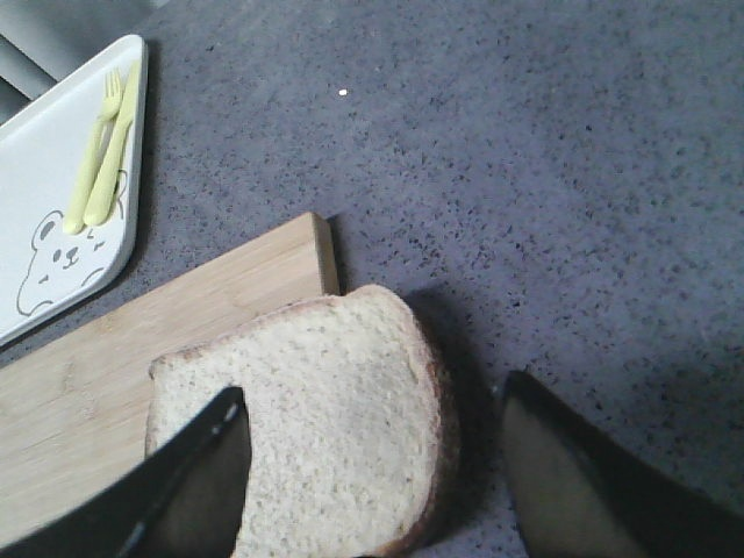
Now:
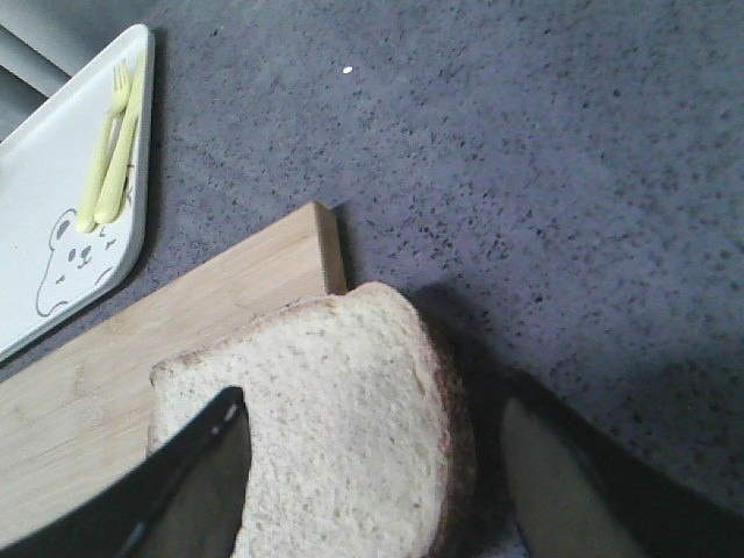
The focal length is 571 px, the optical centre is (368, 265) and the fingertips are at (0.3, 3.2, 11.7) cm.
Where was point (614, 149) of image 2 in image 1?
[585, 176]
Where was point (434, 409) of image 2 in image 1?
[426, 396]
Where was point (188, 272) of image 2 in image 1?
[182, 275]
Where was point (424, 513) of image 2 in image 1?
[416, 486]
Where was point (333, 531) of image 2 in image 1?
[331, 505]
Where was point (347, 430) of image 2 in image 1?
[345, 416]
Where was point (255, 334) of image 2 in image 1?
[256, 330]
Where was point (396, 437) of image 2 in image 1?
[391, 421]
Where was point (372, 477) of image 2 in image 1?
[368, 456]
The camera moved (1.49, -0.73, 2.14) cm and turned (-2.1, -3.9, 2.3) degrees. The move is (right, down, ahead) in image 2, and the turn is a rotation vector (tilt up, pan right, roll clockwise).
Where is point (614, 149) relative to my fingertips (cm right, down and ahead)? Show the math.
In image 1: (585, 176)
Lens distortion: small
Corrected for the turn = (585, 176) rotated by (2.1, 3.9, -2.3) degrees = (628, 142)
Shift in x = 628 - 614 = 14 px
Pixels from centre = 628 - 368 = 260 px
Depth = (focal length * move right - pixels from centre * move ahead) / shift = (571 * 1.49 - 260 * 2.14) / 14 = (850.79 - 556.4) / 14 = 294.39 / 14 = 21.0 cm
Right of the camera = (x - centre x) * depth / focal length = (614 - 368) * 21.0 / 571 = 9.0 cm
Down from the camera = (y - centre y) * depth / focal length = (149 - 265) * 21.0 / 571 = -4.3 cm
Offset = (right, down, depth) - fingertips = (9.0, -4.3, 21.0) - (0.3, 3.2, 11.7) = (8.7, -7.5, 9.3) cm
Between the fingers? no
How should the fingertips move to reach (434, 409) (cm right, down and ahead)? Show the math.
In image 1: (426, 396)
Lens distortion: small
Corrected for the turn = (426, 396) rotated by (2.1, 3.9, -2.3) degrees = (470, 372)
Shift in y = 372 - 409 = -37 px
Pixels from centre = 372 - 265 = 107 px
Depth = (focal length * move down - pixels from centre * move ahead) / shift = (571 * (-0.73) - 107 * 2.14) / (-37) = (-416.83 - 228.98) / (-37) = -645.81 / (-37) = 17.5 cm
Right of the camera = (x - centre x) * depth / focal length = (434 - 368) * 17.5 / 571 = 2.0 cm
Down from the camera = (y - centre y) * depth / focal length = (409 - 265) * 17.5 / 571 = 4.4 cm
Offset = (right, down, depth) - fingertips = (2.0, 4.4, 17.5) - (0.3, 3.2, 11.7) = (1.7, 1.2, 5.8) cm
Between the fingers? no
